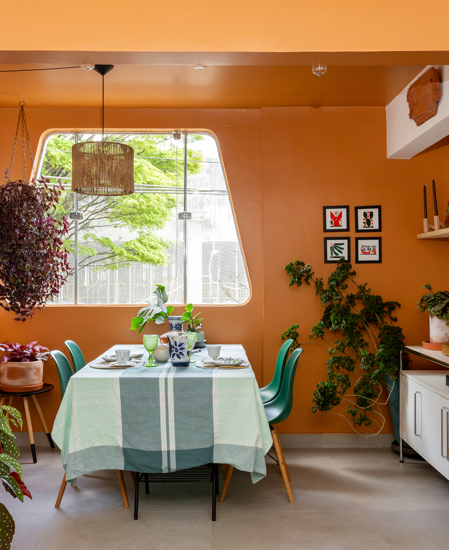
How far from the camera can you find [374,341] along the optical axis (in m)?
4.20

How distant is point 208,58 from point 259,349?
9.04 feet

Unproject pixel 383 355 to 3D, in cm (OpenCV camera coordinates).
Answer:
(129, 65, 385)

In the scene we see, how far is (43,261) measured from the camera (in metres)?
3.92

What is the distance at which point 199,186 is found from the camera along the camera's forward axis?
4.52m

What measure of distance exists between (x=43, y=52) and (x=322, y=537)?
9.31 ft

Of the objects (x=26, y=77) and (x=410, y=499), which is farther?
(x=26, y=77)

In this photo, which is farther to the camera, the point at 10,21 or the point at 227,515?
the point at 227,515

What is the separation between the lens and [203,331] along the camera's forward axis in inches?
171

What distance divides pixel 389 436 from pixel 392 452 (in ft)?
0.55

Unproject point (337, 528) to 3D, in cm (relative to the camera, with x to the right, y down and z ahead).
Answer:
(65, 147, 273)

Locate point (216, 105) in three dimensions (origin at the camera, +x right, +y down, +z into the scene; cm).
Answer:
(-8, -154, 429)

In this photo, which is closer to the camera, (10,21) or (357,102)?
(10,21)

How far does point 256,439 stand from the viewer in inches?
109

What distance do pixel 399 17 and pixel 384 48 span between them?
6.0 inches

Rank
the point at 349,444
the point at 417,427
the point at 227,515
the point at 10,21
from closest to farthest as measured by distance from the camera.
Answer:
the point at 10,21
the point at 227,515
the point at 417,427
the point at 349,444

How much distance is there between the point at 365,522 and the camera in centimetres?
281

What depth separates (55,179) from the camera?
178 inches

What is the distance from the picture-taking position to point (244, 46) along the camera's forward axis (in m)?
2.07

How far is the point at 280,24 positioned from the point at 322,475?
3.00 meters

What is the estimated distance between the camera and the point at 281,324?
428 cm

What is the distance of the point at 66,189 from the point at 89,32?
2626mm

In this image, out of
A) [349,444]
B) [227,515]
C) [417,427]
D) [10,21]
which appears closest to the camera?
[10,21]
